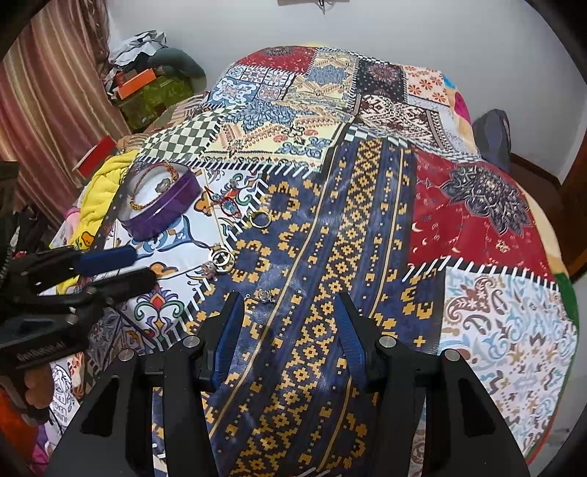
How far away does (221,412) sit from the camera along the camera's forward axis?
112mm

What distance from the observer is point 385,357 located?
0.221 ft

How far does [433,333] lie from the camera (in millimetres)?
100

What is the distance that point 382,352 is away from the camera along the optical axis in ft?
0.225

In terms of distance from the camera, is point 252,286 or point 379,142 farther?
point 379,142

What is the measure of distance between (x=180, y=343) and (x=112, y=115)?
198.0 centimetres

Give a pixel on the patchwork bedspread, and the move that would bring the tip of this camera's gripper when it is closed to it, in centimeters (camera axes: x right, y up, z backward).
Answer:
(330, 228), offset (3.9, 5.0, -7.3)

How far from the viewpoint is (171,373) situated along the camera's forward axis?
58 millimetres

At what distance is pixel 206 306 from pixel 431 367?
159 mm

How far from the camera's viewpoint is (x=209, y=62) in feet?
3.923

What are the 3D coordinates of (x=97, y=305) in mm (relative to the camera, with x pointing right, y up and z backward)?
(-109, -36, -93)

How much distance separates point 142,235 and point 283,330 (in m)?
0.178

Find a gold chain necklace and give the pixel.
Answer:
[147,191]

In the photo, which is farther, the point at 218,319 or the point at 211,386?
the point at 218,319

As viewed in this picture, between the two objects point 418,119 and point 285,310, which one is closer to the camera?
point 285,310

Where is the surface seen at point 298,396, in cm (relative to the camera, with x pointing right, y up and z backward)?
(0.8, -9.9, -12.2)

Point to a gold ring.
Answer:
(259, 219)

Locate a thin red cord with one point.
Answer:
[224, 200]

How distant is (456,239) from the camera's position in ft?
0.433

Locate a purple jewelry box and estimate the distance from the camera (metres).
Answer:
[161,206], 0.206 metres

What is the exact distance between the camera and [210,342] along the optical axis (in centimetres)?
7.6

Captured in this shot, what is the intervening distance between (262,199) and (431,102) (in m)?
0.557
